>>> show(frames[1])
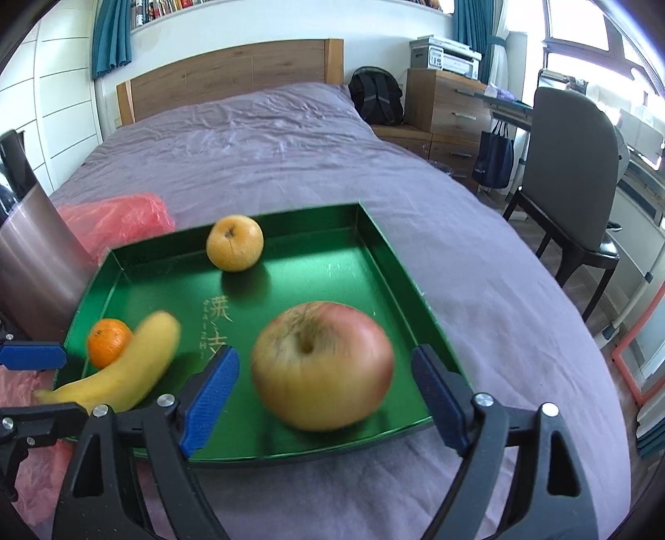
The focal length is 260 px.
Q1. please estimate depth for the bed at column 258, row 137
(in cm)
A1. About 61.9 cm

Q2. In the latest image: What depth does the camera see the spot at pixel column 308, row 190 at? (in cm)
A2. About 34.1 cm

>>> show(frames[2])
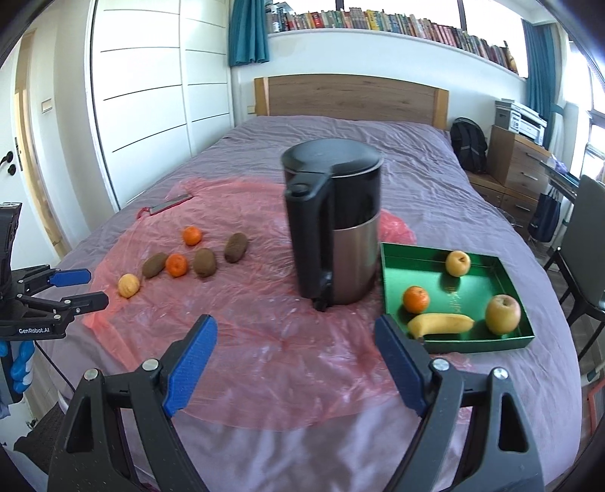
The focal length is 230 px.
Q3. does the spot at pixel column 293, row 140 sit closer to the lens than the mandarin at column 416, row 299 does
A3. No

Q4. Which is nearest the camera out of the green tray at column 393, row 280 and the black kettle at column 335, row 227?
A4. The black kettle

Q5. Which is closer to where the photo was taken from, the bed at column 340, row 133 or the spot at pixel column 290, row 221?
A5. The spot at pixel column 290, row 221

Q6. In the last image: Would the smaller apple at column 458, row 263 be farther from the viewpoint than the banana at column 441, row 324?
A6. Yes

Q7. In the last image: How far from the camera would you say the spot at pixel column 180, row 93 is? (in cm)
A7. About 112.7 cm

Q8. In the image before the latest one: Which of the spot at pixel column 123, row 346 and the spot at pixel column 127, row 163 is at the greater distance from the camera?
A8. The spot at pixel column 127, row 163

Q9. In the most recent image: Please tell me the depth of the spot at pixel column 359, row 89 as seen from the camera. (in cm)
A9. About 136.1 cm

